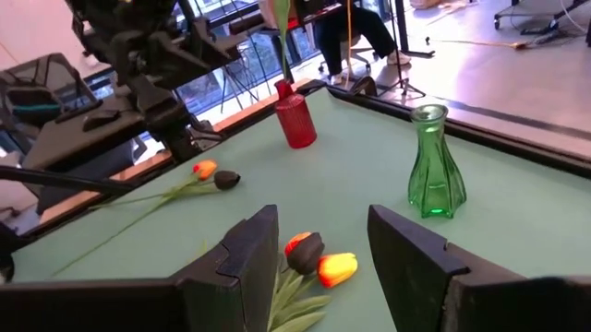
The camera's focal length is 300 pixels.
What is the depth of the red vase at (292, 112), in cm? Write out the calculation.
Physical size ≈ 13.1 cm
Edge pixels: (281, 79), (304, 147)
Size in pixels = √((304 − 281)² + (147 − 79)²) = 72 px
Distance from the camera = focal length × physical size / size in pixels = 300 × 13.1 / 72 = 54.6 cm
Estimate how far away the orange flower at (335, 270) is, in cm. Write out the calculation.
Physical size ≈ 4.1 cm
Edge pixels: (317, 272), (356, 268)
Size in pixels = √((356 − 317)² + (272 − 268)²) = 39 px
Distance from the camera = focal length × physical size / size in pixels = 300 × 4.1 / 39 = 31.5 cm
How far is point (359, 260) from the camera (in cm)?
33.7
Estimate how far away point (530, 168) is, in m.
0.364
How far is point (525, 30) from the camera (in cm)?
270.9
